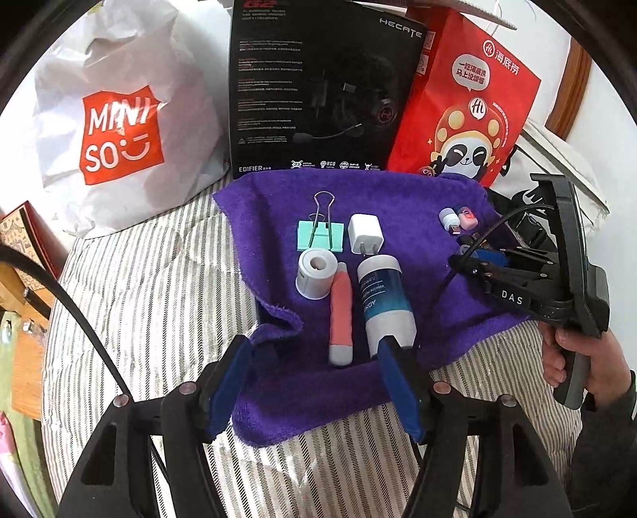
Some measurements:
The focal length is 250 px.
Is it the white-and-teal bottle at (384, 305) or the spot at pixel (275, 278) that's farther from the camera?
spot at pixel (275, 278)
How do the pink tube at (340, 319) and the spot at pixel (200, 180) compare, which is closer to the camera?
pink tube at (340, 319)
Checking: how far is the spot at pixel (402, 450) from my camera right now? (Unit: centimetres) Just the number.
13.5
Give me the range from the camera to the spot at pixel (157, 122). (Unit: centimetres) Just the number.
13.0
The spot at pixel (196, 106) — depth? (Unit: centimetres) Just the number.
16.3
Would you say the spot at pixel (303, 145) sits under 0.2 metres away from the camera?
No.
